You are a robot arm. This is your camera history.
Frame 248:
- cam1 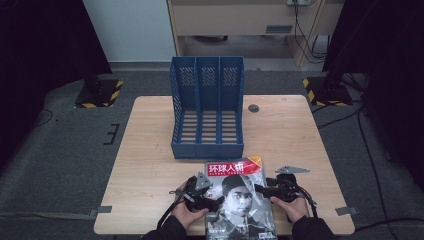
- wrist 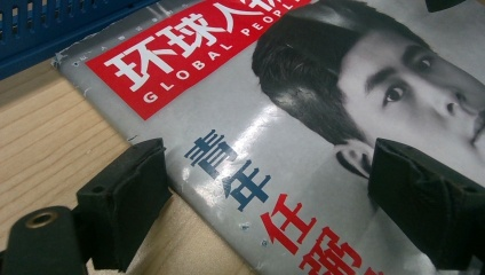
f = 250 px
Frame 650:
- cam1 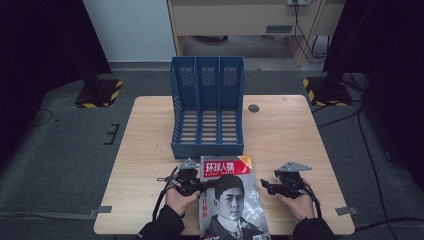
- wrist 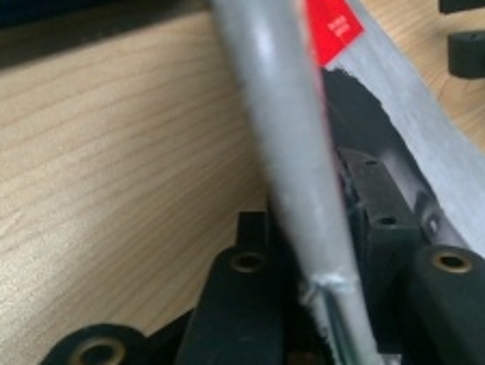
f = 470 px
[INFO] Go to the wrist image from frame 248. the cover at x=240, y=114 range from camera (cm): 11.2
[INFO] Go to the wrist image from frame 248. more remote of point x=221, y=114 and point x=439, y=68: point x=439, y=68
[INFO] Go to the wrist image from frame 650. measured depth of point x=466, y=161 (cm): 22.6
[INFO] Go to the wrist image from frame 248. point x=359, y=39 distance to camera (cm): 14.5
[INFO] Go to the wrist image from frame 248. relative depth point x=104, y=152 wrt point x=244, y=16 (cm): -4.3
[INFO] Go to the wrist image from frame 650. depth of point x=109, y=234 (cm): 14.6
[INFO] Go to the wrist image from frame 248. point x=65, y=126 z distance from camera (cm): 11.0
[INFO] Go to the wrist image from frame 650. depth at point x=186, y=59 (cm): 18.9
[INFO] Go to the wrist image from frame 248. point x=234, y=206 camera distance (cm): 9.3
